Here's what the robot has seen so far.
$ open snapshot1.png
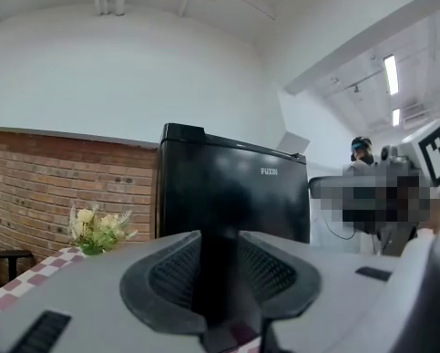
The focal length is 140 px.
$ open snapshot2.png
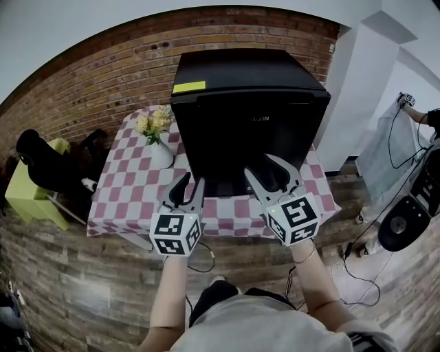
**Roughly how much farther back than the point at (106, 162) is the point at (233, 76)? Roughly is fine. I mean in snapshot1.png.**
Approximately 41 cm.

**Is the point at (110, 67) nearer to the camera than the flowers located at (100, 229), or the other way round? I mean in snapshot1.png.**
The flowers located at (100, 229).

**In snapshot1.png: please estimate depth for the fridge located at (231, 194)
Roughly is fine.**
Approximately 24 cm.

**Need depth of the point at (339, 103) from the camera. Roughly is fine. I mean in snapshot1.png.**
Approximately 231 cm.

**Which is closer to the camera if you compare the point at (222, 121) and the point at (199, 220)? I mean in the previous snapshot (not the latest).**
The point at (199, 220).

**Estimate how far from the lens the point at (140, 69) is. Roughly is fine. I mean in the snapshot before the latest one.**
Approximately 77 cm.

